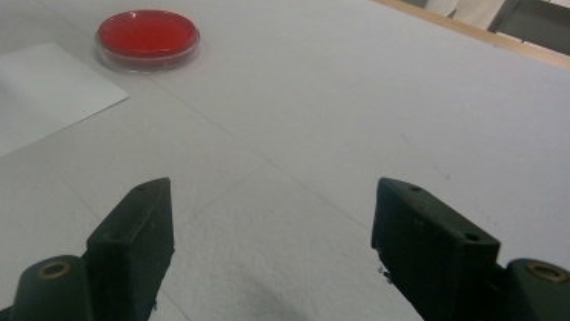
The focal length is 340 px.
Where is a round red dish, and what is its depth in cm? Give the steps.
Location: (148, 39)
Opposite edges: (97, 40), (197, 40)
Apparent span = 197 - 97 = 100 px
Physical span ~ 7.4 cm
Depth = focal length * physical span / apparent span = 340 * 7.4 / 100 = 25.2 cm
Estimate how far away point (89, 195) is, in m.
0.17
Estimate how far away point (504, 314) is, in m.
0.06
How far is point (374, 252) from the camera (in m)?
0.16
